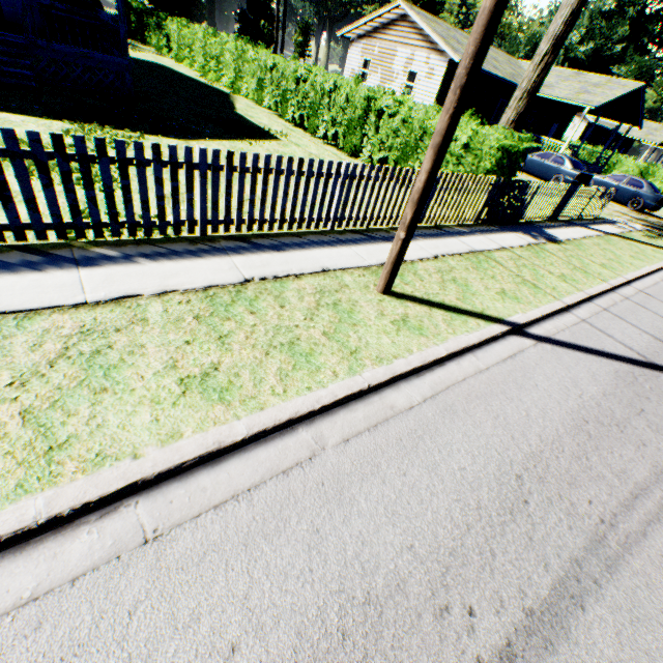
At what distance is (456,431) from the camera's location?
11.1 feet

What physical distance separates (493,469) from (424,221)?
698cm

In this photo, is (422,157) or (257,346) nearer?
(257,346)

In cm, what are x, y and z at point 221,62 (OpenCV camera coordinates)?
(-639, -1557, 1920)

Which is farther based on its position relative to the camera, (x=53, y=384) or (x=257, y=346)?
(x=257, y=346)

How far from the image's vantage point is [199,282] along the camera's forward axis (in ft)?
13.6

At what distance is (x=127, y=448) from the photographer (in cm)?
239

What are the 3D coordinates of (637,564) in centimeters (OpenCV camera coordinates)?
(252, 191, 273)

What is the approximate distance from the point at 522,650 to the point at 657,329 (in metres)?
7.34

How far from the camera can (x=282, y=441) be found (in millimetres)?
2844

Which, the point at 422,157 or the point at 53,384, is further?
the point at 422,157

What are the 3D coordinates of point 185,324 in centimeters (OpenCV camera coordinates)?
(-153, -7, 349)

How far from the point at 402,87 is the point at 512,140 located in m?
19.3

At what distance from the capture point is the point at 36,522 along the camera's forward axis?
1.96 meters

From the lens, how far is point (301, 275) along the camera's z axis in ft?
15.9

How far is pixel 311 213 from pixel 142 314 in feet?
11.9

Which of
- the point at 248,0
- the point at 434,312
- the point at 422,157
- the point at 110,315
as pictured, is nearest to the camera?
the point at 110,315

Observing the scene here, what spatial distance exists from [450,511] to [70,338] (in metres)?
3.63

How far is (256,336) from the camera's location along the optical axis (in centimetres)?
361

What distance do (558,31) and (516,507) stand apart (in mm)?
12538

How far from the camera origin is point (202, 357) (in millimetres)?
3197

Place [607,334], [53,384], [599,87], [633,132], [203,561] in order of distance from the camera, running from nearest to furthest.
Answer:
[203,561]
[53,384]
[607,334]
[599,87]
[633,132]

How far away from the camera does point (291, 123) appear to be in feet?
51.1
